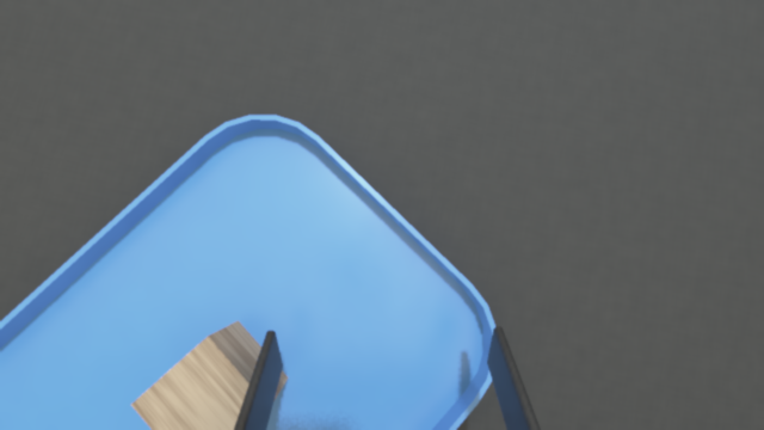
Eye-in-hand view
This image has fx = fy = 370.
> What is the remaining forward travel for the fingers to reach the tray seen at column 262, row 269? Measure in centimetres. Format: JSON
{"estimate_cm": 4.3}
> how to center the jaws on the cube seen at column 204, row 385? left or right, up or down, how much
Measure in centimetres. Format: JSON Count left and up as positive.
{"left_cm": 6.9, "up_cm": -0.5}
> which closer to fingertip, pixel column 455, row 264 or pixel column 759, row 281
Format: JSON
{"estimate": "pixel column 455, row 264"}
